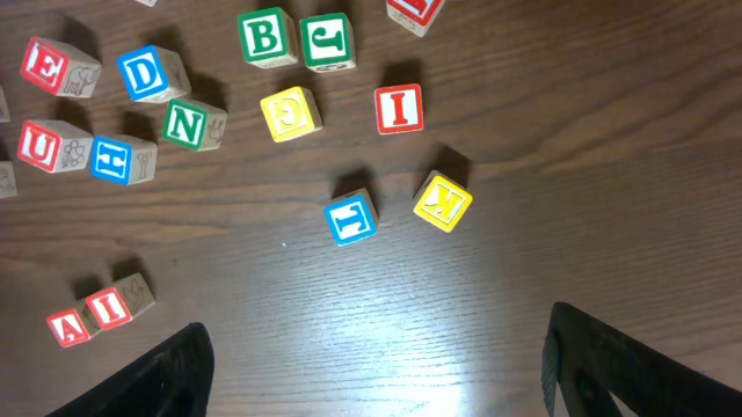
Q: Counting sideways only, which of the cube seen at (x=267, y=29) or the yellow block seen at (x=444, y=202) sits farther from the right side of the frame?
A: The cube
Q: To close up the packing gap between the gripper and the cube seen at (x=267, y=29), which direction should the cube seen at (x=267, y=29) be pushed, as seen from the camera, left or right?
A: Right
Q: Suppose a haze effect is added that grows stronger toward the bottom of the picture; which of the cube seen at (x=267, y=29) or the blue block seen at (x=349, y=213) looks hazier?
A: The blue block
